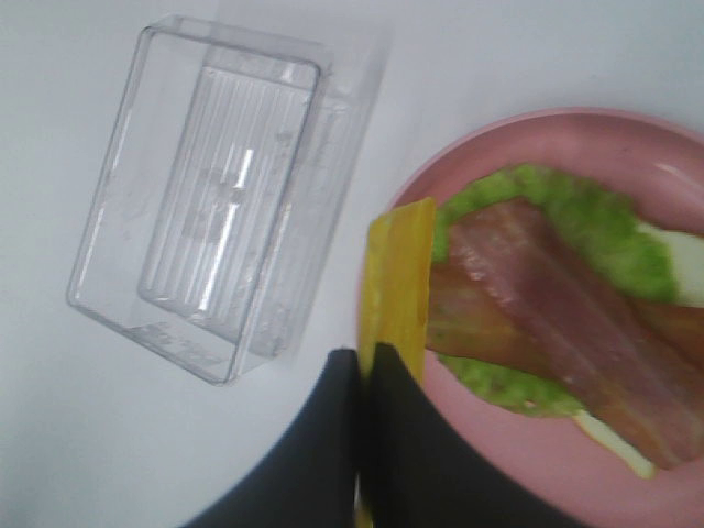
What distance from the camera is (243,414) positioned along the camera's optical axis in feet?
1.145

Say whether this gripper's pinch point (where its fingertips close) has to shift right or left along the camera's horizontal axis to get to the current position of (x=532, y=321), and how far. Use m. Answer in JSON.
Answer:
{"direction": "right", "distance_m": 0.083}

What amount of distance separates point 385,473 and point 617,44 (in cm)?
27.2

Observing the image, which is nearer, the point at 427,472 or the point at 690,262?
the point at 427,472

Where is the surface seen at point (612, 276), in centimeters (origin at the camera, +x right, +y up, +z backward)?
(11.7, -1.4, -24.9)

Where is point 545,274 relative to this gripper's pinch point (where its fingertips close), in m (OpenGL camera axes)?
(0.089, 0.017, -0.135)

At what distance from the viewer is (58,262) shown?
42.3cm

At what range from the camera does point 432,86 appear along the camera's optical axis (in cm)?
31.7

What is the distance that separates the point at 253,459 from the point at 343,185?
0.179 meters

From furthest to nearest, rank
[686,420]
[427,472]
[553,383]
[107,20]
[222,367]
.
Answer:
[107,20], [222,367], [553,383], [686,420], [427,472]

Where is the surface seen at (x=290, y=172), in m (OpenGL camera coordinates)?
(-0.038, 0.045, -0.343)

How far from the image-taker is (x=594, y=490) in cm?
26.4

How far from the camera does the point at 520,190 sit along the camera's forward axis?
0.873ft

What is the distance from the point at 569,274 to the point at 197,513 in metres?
0.277

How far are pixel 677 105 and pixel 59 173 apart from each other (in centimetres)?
41.6

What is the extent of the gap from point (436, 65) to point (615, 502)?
0.242 metres

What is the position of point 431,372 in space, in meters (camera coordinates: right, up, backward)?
(0.043, -0.070, -0.300)

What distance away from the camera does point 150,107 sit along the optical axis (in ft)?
1.289

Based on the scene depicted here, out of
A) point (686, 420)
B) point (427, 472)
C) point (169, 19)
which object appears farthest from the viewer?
point (169, 19)

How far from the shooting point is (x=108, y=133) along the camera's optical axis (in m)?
0.412

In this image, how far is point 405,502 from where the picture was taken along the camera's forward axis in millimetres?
64

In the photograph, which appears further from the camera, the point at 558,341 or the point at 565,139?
the point at 565,139

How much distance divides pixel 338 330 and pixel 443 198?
10.2 centimetres

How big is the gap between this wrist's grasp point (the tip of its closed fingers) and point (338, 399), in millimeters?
29

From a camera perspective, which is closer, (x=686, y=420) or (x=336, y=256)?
(x=686, y=420)

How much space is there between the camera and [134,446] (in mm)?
382

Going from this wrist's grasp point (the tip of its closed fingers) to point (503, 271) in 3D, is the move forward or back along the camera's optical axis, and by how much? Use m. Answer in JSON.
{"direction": "forward", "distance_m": 0.144}
